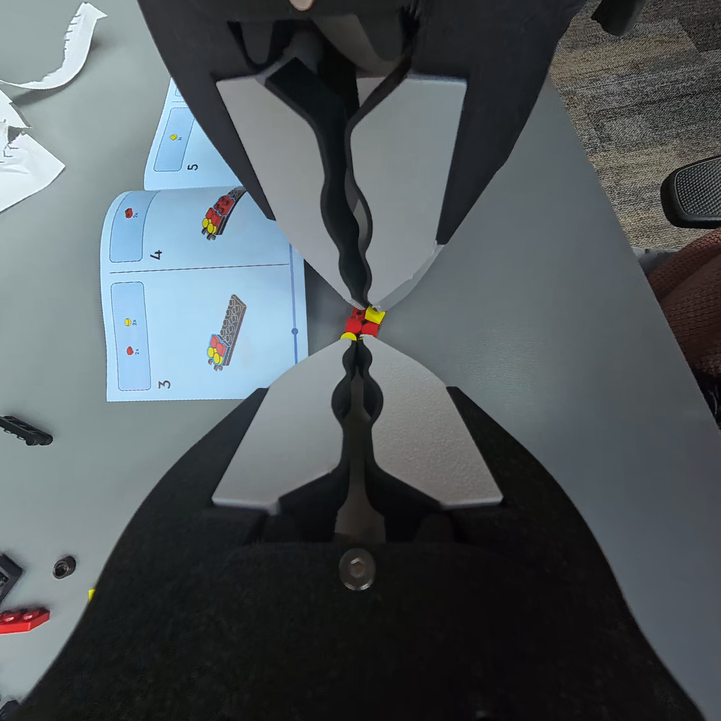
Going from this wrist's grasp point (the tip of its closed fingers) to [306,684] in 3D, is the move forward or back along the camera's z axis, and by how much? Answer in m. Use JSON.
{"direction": "back", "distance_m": 0.105}

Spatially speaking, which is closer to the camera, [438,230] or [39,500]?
[438,230]

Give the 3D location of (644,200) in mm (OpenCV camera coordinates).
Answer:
(925, -520, 984)

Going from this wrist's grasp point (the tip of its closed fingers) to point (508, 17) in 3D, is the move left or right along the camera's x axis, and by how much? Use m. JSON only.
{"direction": "right", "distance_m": 0.026}

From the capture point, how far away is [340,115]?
0.084 metres

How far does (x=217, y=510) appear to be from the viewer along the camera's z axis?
0.203 ft

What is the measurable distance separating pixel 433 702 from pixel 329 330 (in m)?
0.137

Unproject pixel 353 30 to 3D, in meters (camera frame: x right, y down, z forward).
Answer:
(-0.002, -0.085, 0.078)

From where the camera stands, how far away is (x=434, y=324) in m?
0.158

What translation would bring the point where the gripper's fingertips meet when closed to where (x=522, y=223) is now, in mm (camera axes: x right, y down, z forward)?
(92, -68, 27)

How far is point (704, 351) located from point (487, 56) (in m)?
0.190

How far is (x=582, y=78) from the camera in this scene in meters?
1.113

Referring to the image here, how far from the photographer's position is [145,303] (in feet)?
0.499

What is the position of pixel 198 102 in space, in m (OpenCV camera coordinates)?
(-0.045, -0.071, 0.083)

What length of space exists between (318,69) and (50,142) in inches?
8.96

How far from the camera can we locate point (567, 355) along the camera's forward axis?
15.1cm

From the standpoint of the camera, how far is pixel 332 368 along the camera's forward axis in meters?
0.103

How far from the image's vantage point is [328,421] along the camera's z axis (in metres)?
0.082

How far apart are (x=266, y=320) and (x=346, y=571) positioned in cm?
12.3

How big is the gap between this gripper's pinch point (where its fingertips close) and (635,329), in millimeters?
140

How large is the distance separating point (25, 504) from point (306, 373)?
16.0cm

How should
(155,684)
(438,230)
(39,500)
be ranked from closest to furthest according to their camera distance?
(155,684) → (438,230) → (39,500)

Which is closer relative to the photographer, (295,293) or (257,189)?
(257,189)

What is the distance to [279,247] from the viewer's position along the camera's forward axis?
14.9 cm

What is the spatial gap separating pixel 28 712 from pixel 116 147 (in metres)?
0.264

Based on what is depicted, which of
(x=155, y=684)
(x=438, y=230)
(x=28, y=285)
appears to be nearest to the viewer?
(x=155, y=684)
